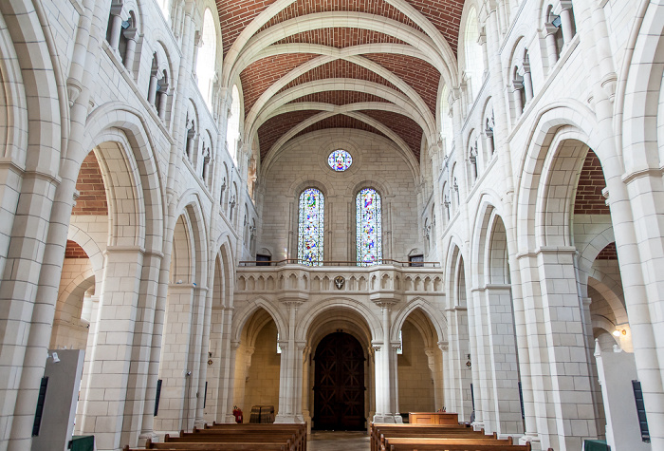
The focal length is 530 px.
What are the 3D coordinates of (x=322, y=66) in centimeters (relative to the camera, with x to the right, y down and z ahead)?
(-41, -649, 2152)

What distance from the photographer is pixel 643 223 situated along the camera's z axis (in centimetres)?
668

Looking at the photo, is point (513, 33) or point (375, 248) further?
point (375, 248)

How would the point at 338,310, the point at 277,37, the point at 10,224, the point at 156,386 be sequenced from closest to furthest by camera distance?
1. the point at 10,224
2. the point at 156,386
3. the point at 277,37
4. the point at 338,310

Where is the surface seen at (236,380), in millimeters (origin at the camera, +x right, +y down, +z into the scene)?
(-3934, 6381, 21688)

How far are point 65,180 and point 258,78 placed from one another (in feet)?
46.9

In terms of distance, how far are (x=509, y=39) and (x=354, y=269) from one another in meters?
10.4

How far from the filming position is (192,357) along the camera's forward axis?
14500 mm

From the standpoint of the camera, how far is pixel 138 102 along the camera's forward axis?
10484mm

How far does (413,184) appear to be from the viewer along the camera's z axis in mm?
25938

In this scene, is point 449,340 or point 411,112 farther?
point 411,112

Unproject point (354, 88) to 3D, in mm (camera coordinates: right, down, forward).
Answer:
(950, -5824, 22406)

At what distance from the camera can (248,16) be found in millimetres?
17031

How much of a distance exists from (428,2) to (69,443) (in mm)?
15263

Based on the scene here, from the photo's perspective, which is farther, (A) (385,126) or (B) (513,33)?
(A) (385,126)

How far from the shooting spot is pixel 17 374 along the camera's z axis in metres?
6.46

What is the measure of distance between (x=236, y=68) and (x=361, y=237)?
10641mm

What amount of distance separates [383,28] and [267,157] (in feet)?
32.1

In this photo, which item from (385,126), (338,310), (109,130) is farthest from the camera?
(385,126)

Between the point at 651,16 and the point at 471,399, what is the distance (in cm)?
1340

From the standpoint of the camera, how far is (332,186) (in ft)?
84.7

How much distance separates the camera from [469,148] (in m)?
16.3

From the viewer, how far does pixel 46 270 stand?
705 cm
